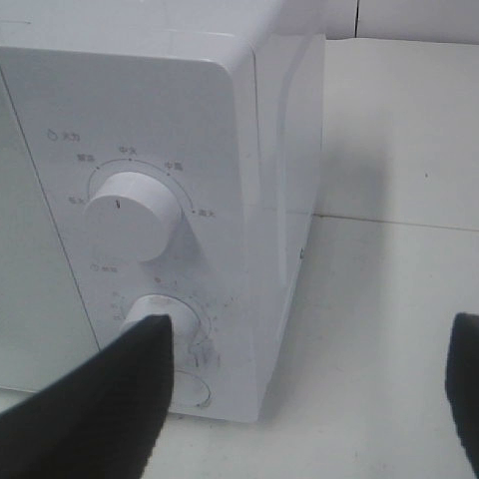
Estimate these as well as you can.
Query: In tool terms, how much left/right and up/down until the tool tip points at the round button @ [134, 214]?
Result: left by 7.2 centimeters, up by 0.0 centimeters
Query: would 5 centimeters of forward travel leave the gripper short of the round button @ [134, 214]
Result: yes
